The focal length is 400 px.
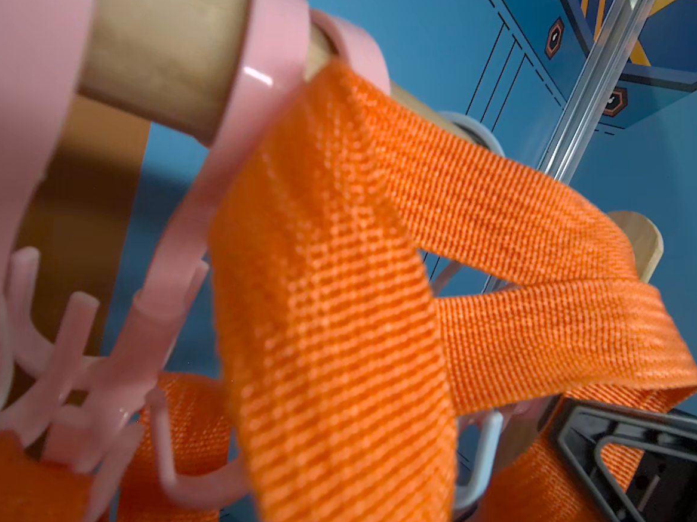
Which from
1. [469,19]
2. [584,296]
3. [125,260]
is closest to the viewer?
[584,296]

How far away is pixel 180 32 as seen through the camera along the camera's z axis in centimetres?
6.7

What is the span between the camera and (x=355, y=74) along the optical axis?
0.070 m

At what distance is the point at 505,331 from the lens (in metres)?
0.083

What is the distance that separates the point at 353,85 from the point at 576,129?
0.685m

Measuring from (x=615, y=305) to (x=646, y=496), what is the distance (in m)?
0.086

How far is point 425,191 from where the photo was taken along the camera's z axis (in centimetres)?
7.9

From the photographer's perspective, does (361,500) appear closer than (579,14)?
Yes

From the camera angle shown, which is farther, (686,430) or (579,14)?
(579,14)

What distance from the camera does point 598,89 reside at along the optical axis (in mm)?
608

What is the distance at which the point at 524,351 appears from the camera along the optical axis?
0.269ft

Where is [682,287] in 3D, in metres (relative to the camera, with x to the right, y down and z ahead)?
(0.478, 0.035, 0.527)

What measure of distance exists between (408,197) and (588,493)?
4.31 inches

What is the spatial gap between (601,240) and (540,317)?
0.024m

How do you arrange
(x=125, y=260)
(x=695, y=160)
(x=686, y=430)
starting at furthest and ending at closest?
1. (x=695, y=160)
2. (x=125, y=260)
3. (x=686, y=430)

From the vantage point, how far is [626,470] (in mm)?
118

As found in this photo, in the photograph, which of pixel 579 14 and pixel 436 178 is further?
pixel 579 14

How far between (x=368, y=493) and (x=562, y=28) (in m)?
0.645

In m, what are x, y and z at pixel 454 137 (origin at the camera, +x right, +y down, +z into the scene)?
(0.022, -0.023, 0.081)

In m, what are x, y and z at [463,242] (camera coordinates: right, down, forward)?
(0.024, -0.003, 0.081)

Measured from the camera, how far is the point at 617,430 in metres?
0.118

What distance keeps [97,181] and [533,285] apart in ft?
0.832

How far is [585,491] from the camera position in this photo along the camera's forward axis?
0.116 meters
